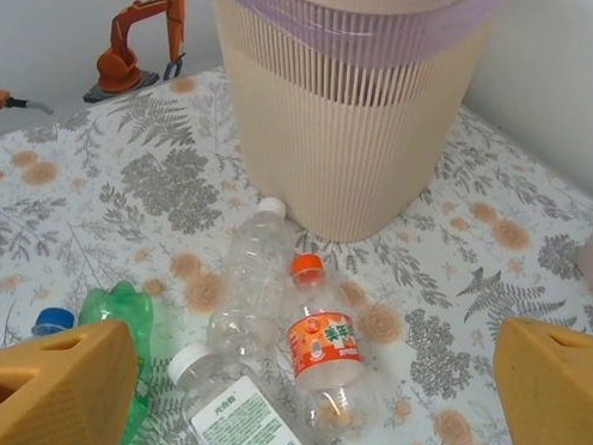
<question>I'm trying to aim at the white-labelled bottle at pixel [227, 418] — tell me the sideways and up/down shift. Measure in centimetres. Just the number. Positive means left and down.</question>
<answer>(6.4, 25.1)</answer>
<question>I'm trying to aim at the orange-labelled bottle at pixel [329, 346] — tell me the sideways and up/down shift. Measure in centimetres. Just the number. Positive means left and down.</question>
<answer>(-1.3, 22.0)</answer>
<question>For alignment with the bin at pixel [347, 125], would you move the gripper left or right?</question>
<answer>right</answer>
<question>Project the fingertip-to-orange-labelled bottle at pixel [329, 346] vector onto the approach axis: how long is it (centimetres)? Just the number.</question>
<answer>20.7</answer>
